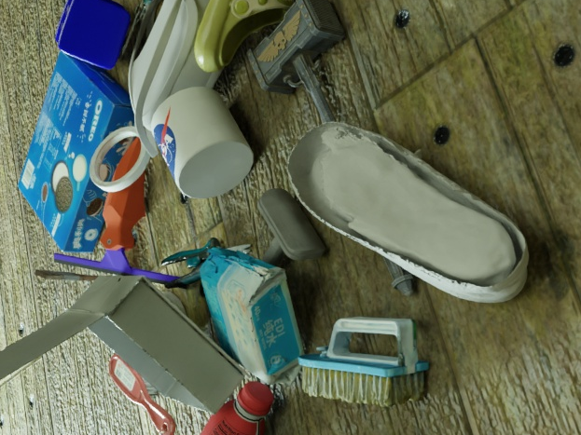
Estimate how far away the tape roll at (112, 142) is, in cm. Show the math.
Opposite edges: (139, 136), (93, 183)
True size across the view ≈ 8.6 cm
Size in the image = √((139 - 93)² + (183 - 136)²) = 66 px
Focal length ≈ 860 px
Distance = focal length · true size / size in the image = 860 · 8.6 / 66 = 112.1 cm
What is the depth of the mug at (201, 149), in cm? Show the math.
Opposite edges: (176, 92), (226, 192)
True size across the view ≈ 12.9 cm
Size in the image = √((226 - 176)² + (192 - 92)²) = 112 px
Distance = focal length · true size / size in the image = 860 · 12.9 / 112 = 99.1 cm
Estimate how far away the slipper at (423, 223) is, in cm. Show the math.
Opposite edges: (293, 148), (525, 282)
True size across the view ≈ 23.0 cm
Size in the image = √((525 - 293)² + (282 - 148)²) = 268 px
Distance = focal length · true size / size in the image = 860 · 23.0 / 268 = 73.8 cm
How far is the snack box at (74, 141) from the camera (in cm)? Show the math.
Opposite edges: (107, 74), (56, 245)
True size across the view ≈ 26.2 cm
Size in the image = √((107 - 56)² + (245 - 74)²) = 178 px
Distance = focal length · true size / size in the image = 860 · 26.2 / 178 = 126.6 cm
